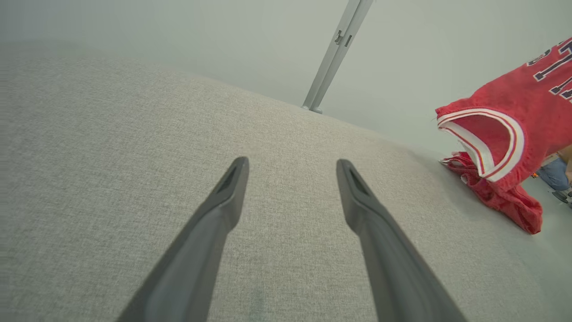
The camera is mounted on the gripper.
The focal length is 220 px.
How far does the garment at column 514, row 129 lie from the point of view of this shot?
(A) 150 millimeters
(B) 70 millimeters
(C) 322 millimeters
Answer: C
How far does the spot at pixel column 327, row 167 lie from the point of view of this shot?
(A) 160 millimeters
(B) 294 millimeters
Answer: B
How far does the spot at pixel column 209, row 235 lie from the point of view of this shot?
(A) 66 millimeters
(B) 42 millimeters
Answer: A
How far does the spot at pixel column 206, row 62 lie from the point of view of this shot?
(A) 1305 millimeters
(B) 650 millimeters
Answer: B
